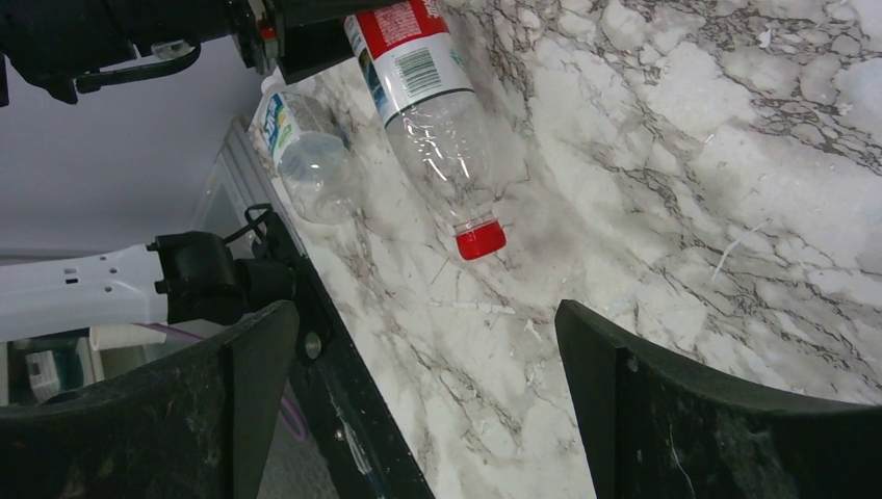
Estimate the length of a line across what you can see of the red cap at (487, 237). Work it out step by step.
Real size ≈ 3.1 cm
Endpoints: (458, 250), (504, 231)
Size in pixels = √((504 - 458)² + (250 - 231)²) = 50 px
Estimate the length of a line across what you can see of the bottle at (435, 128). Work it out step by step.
Real size ≈ 6.0 cm
Endpoints: (391, 146), (481, 110)
Size in pixels = √((481 - 391)² + (146 - 110)²) = 97 px
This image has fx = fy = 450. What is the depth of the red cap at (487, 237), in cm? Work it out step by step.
Depth = focal length × real size / size in pixels = 450 × 3.1 / 50 = 27.9 cm
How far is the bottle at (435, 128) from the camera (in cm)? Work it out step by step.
Depth = focal length × real size / size in pixels = 450 × 6.0 / 97 = 27.8 cm
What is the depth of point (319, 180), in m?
0.42
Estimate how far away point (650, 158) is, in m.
0.28
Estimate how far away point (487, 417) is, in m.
0.36
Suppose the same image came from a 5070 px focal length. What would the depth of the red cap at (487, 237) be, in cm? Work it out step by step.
Depth = focal length × real size / size in pixels = 5070 × 3.1 / 50 = 314.3 cm
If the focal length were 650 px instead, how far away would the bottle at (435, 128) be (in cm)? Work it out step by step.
Depth = focal length × real size / size in pixels = 650 × 6.0 / 97 = 40.2 cm
